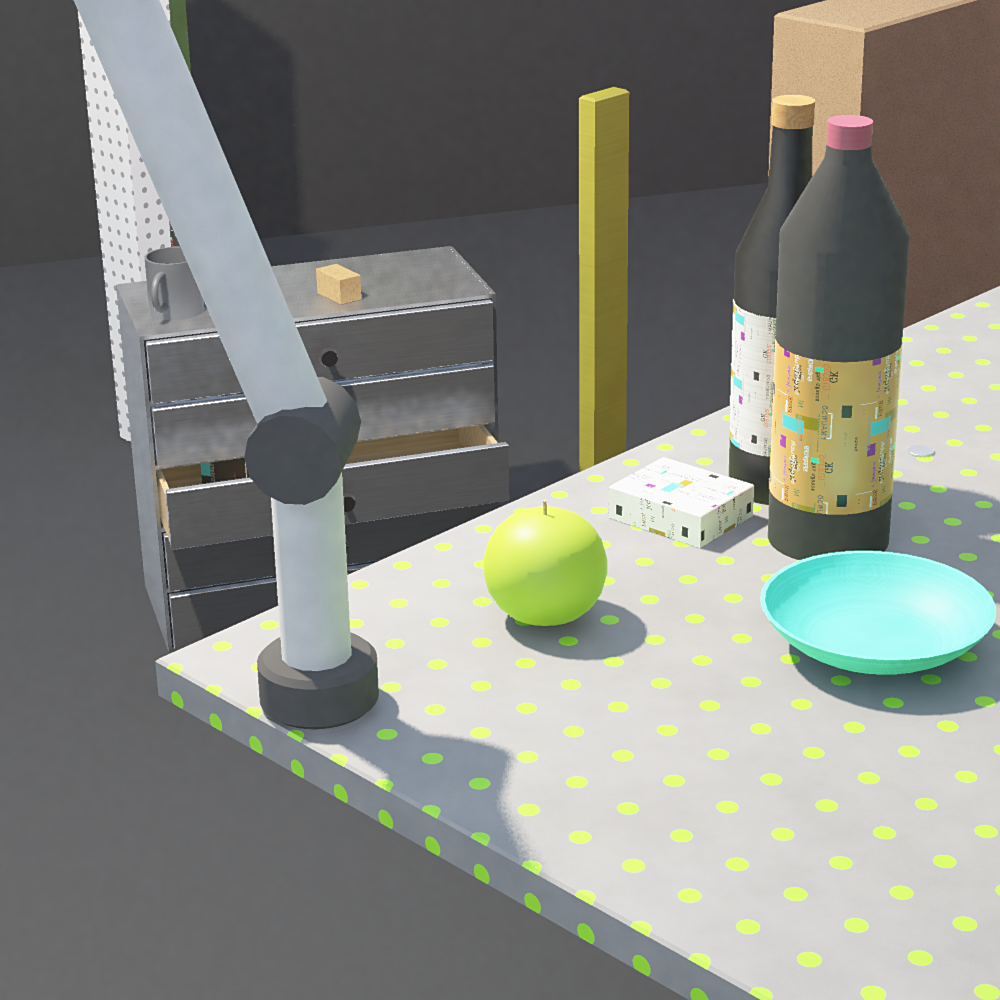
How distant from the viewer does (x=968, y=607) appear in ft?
4.71

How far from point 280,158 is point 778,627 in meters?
3.68

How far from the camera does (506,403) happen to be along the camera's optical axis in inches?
159.43

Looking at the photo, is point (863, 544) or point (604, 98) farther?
point (604, 98)

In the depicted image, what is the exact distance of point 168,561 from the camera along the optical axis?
10.266ft

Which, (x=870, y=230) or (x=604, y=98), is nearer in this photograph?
(x=870, y=230)

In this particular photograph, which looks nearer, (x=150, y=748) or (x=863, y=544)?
(x=863, y=544)

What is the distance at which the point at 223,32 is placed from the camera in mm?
4749

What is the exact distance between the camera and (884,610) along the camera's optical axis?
57.73 inches

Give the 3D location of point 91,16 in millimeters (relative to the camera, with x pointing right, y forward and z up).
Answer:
(-224, 1186, 265)

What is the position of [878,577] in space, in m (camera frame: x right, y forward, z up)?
(0.259, 1.481, -0.053)

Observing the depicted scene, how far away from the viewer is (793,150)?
5.040 ft

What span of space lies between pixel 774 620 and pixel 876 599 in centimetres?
10.9

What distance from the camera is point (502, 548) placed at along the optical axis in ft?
4.70

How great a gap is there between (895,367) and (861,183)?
134mm

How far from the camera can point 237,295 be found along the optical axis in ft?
4.08

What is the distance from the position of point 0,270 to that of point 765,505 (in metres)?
3.46
